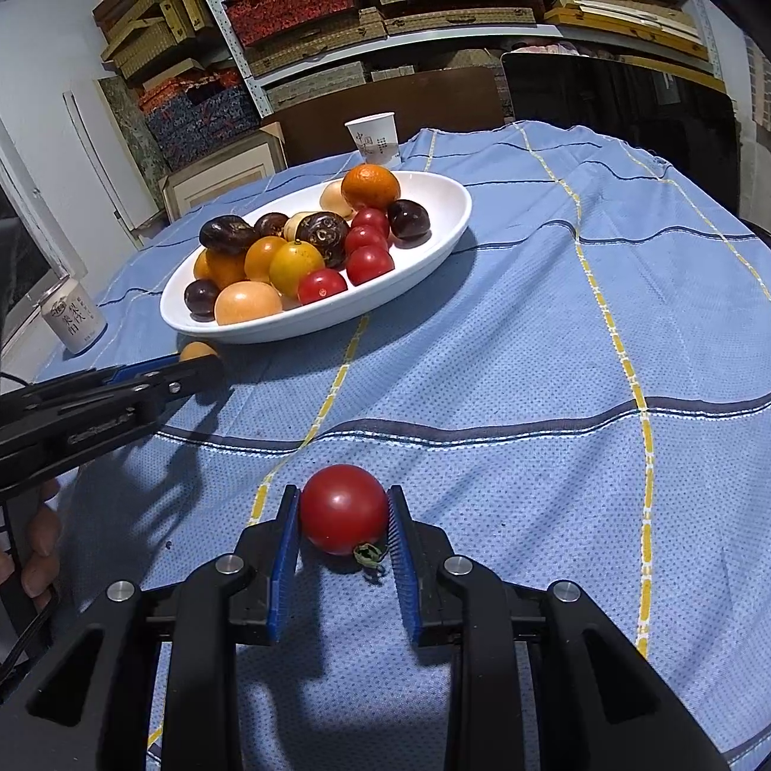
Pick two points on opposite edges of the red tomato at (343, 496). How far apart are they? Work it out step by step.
Physical size ~ 2.9 cm
Opposite edges: (343, 464), (343, 554)
Apparent size = 554 - 464 = 90 px
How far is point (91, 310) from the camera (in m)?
0.362
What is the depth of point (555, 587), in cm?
6.4
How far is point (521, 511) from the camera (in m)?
0.114
